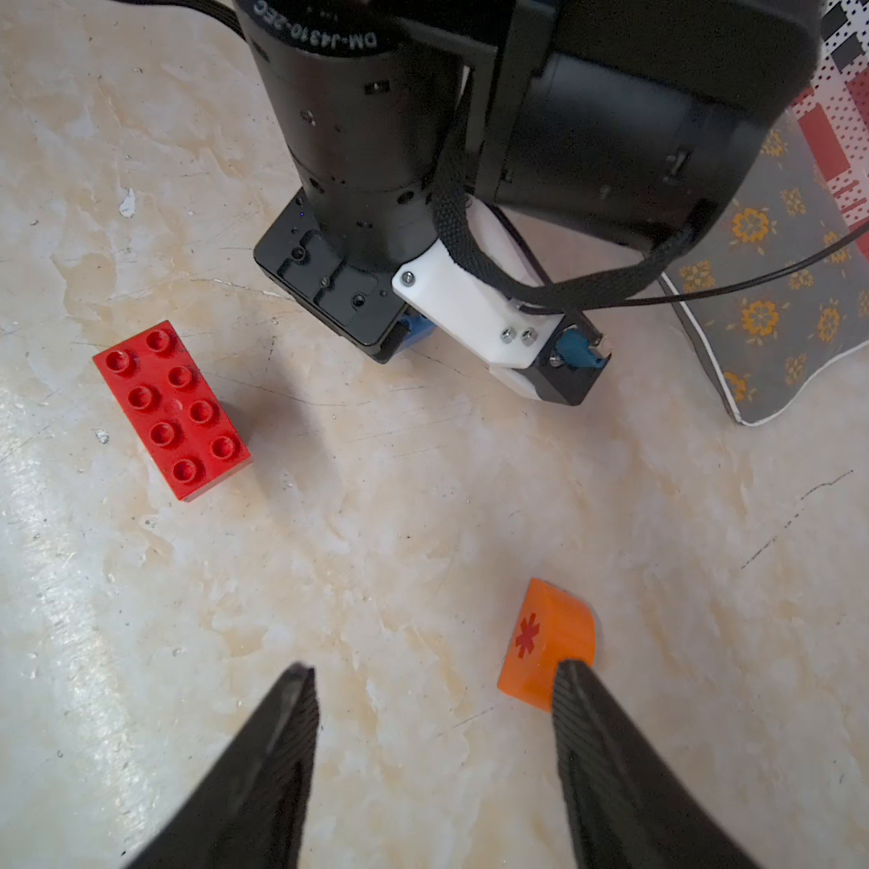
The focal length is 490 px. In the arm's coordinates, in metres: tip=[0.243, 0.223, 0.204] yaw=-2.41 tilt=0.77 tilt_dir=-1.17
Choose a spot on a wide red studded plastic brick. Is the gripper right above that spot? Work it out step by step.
Wide red studded plastic brick: at (166, 400)
Where the gripper would land: (331, 611)
Gap right in the picture ≈ -0.080 m
Gap up in the picture ≈ 0.085 m
Picture right, in the arm's axes = (cos(yaw), sin(yaw)) = (cos(-2.41), sin(-2.41)) = (-0.744, -0.668)
Picture up, in the arm's axes = (-sin(yaw), cos(yaw)) = (0.668, -0.744)
Move = gap right * picture right + gap up * picture up = -0.080 * (-0.744, -0.668) + 0.085 * (0.668, -0.744) = (0.116, -0.010) m
Goal = tip + move = (0.243, 0.223) + (0.116, -0.010) = (0.359, 0.213) m
Length of the move = sqrt(0.116^2 + (-0.010)^2) = 0.116 m
Lined up (within 0.02 m)? 0.116 >= 0.02, so no
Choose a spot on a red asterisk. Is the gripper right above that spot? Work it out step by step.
Red asterisk: at (529, 626)
Where the gripper would land: (331, 611)
Gap right in the picture ≈ 0.114 m
Gap up in the picture ≈ -0.009 m
Picture right, in the arm's axes = (cos(yaw), sin(yaw)) = (cos(-2.41), sin(-2.41)) = (-0.744, -0.668)
Picture up, in the arm's axes = (-sin(yaw), cos(yaw)) = (0.668, -0.744)
Move = gap right * picture right + gap up * picture up = 0.114 * (-0.744, -0.668) + (-0.009) * (0.668, -0.744) = (-0.091, -0.069) m
Goal = tip + move = (0.243, 0.223) + (-0.091, -0.069) = (0.152, 0.154) m
Length of the move = sqrt((-0.091)^2 + (-0.069)^2) = 0.114 m
Lined up (within 0.02 m)? 0.114 >= 0.02, so no
